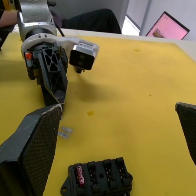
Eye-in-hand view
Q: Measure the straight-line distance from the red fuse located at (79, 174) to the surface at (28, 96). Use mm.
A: About 165 mm.
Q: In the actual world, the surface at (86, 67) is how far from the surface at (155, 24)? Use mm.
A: About 994 mm.
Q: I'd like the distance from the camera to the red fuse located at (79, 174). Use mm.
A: About 174 mm.
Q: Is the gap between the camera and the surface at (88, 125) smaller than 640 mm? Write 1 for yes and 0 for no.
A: 1
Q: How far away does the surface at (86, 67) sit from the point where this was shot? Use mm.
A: About 291 mm.
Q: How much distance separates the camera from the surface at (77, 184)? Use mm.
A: About 171 mm.
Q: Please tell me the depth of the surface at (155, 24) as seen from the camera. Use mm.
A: About 1089 mm.
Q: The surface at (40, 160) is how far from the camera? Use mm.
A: About 72 mm.
